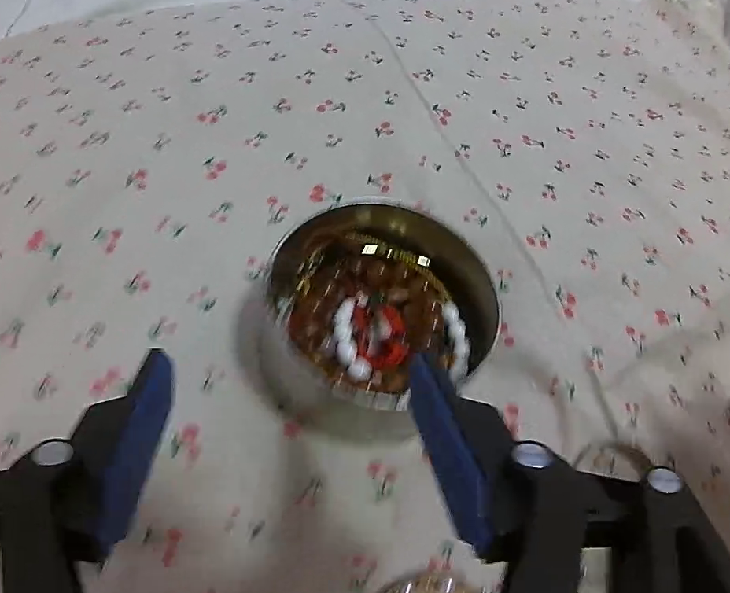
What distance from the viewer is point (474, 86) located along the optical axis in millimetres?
335

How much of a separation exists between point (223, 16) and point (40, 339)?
305mm

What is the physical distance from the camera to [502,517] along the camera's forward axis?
73 millimetres

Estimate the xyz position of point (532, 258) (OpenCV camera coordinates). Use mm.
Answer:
(94, -19, 257)

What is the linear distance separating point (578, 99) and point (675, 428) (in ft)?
0.862

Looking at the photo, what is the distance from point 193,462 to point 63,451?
0.374 feet

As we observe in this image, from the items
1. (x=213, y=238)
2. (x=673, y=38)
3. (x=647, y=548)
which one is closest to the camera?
(x=647, y=548)

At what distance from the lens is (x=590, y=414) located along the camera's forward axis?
0.703ft

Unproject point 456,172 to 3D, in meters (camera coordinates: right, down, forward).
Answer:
(0.057, -0.073, 0.285)

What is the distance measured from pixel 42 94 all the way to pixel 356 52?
0.772ft

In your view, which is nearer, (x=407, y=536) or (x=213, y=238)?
(x=407, y=536)

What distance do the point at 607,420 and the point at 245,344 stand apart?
178mm

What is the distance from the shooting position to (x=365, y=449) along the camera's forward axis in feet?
0.643

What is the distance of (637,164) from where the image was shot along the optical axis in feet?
1.007

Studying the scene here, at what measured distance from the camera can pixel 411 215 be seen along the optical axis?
222 mm

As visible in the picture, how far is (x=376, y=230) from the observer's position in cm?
22.8

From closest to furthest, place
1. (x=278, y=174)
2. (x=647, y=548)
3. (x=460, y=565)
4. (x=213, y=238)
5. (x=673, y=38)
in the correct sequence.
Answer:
(x=647, y=548), (x=460, y=565), (x=213, y=238), (x=278, y=174), (x=673, y=38)

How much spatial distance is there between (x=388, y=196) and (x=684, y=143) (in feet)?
0.928

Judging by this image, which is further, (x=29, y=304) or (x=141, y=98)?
(x=141, y=98)

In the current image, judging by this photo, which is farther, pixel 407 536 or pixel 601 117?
pixel 601 117

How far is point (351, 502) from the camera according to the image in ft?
0.598

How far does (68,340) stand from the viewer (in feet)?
0.620

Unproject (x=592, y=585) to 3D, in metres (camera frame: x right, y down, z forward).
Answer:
(0.108, 0.133, 0.175)
